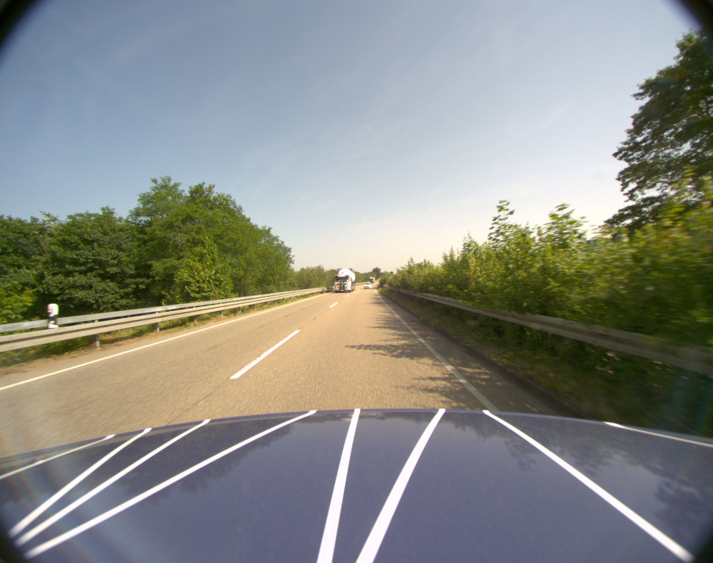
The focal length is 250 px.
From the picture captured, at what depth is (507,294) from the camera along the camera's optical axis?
17.3 feet

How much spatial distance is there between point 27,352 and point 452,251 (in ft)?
39.4

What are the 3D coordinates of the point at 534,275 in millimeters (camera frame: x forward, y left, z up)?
(4396, -3105, 146)

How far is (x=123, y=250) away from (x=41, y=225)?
9180mm

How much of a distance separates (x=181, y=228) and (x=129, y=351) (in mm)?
20354

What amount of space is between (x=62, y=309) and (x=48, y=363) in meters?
28.0

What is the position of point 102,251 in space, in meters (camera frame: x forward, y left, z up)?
(23.10, 23.59, 2.98)

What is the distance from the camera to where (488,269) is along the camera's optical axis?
6665 mm

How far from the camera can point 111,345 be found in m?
7.58

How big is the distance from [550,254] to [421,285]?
29.6ft

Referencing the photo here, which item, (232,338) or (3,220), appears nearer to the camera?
(232,338)

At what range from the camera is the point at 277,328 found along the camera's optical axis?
31.4 ft

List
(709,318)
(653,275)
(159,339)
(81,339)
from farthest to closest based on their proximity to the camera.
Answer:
1. (159,339)
2. (81,339)
3. (653,275)
4. (709,318)

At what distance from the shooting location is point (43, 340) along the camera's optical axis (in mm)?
5529

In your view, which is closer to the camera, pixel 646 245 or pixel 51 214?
pixel 646 245

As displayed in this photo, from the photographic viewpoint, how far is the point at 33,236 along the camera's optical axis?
2437 cm

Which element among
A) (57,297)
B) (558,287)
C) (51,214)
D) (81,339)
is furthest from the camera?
(51,214)

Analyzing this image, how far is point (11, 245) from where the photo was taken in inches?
936

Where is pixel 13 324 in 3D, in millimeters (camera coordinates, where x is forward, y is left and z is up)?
(8645, 11884, -1397)

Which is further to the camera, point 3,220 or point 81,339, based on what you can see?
point 3,220

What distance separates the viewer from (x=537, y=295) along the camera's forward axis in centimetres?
429

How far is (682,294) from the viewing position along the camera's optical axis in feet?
8.32

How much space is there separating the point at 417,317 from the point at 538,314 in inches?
239
